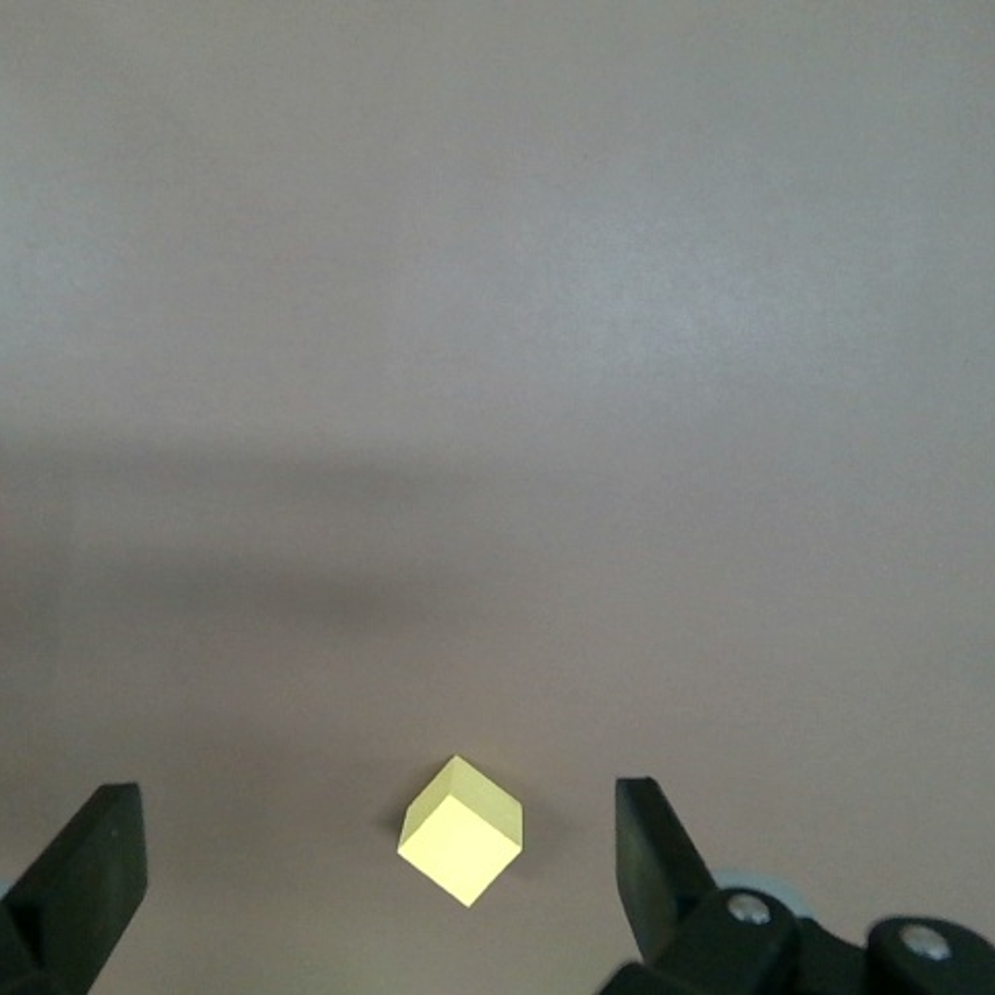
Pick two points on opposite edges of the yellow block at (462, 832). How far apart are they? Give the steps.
True size ≈ 7.8 cm
Edge pixels: (429, 875), (498, 786)
Size in pixels = √((498 − 429)² + (875 − 786)²) = 113 px
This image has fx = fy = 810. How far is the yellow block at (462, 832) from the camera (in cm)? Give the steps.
Depth = focal length × true size / size in pixels = 810 × 7.8 / 113 = 55.9 cm
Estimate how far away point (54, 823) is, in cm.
63.9
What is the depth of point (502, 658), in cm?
58.1
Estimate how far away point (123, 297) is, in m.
0.56
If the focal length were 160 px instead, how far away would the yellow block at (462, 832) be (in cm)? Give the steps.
Depth = focal length × true size / size in pixels = 160 × 7.8 / 113 = 11.0 cm
